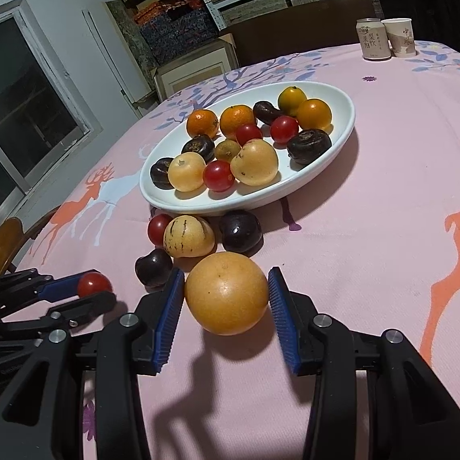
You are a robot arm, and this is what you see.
[INFO] the large orange-yellow fruit span across (m): 0.041
